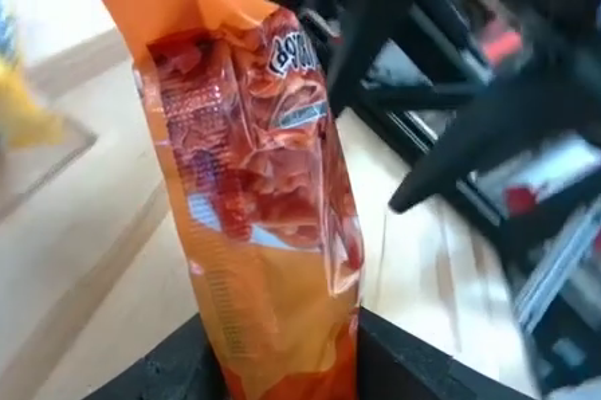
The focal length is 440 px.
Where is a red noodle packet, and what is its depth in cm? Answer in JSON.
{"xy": [262, 214], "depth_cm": 7.0}
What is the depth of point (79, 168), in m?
0.18
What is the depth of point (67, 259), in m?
0.15
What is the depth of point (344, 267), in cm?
8.0
